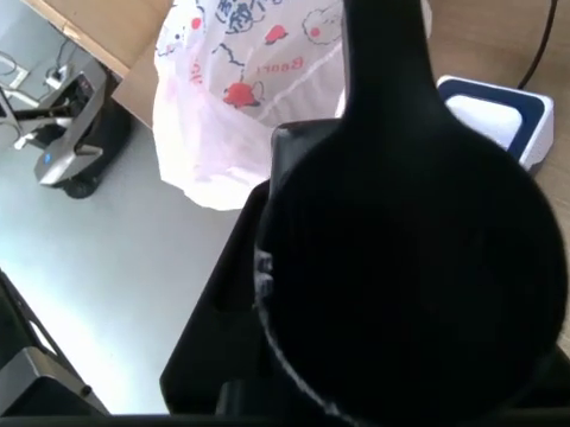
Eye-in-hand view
**I want to know how far the spot at pixel (x=251, y=93) is from the camera. Use m.**
0.53 metres

**I want to know how far the spot at pixel (x=111, y=330) is from the camera. Use m.**
1.55 metres

**I want to know how far the spot at pixel (x=175, y=319) is from the camera. Use m.**
1.42 metres

**I want to know how far the spot at pixel (x=120, y=341) is from the camera. Use m.**
1.51 metres

**I want to know how far the spot at pixel (x=100, y=381) is from the camera. Use m.**
1.48 metres

**I want to know how far the spot at pixel (x=134, y=53) is from the camera. Use m.**
0.76 metres

**Tell me the distance between the camera and the spot at pixel (x=215, y=39). Use m.**
0.45 metres

**Straight-line distance, the spot at pixel (x=120, y=341) to the spot at pixel (x=100, y=381)? Use m.**
0.16 metres

